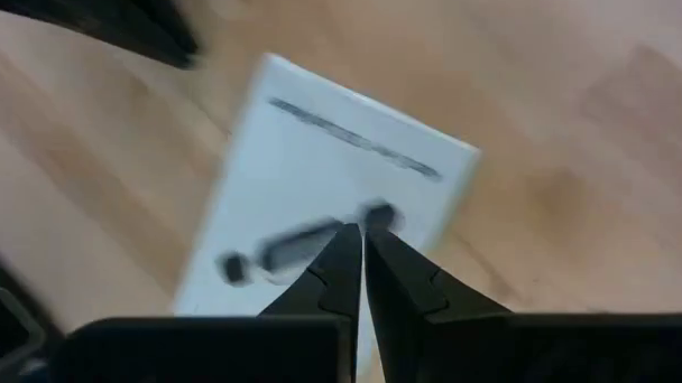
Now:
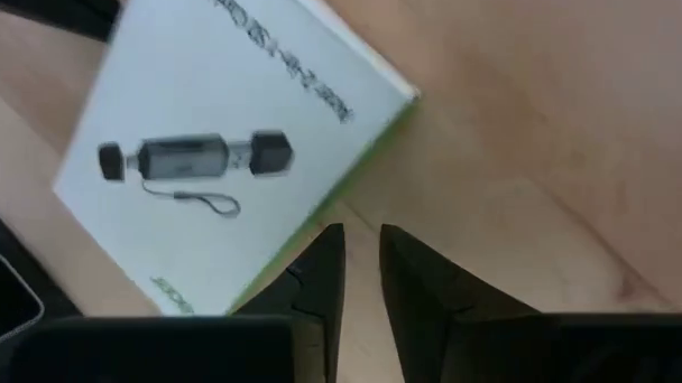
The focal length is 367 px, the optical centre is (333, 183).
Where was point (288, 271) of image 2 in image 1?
on the gripper
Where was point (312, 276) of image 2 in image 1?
on the gripper
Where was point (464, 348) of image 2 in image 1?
on the gripper
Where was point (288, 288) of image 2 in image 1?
on the gripper
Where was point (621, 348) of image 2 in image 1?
on the gripper
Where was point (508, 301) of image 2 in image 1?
on the gripper
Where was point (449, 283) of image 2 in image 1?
on the gripper
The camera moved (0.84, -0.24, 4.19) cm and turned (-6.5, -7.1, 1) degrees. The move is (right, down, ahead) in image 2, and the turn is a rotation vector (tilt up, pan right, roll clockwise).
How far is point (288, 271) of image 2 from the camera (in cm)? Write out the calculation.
In image 1: it moves with the camera, so can't triangulate
Estimated depth ≈ 7.4 cm
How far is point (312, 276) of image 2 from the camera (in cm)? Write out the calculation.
In image 1: it moves with the camera, so can't triangulate
Estimated depth ≈ 7.2 cm
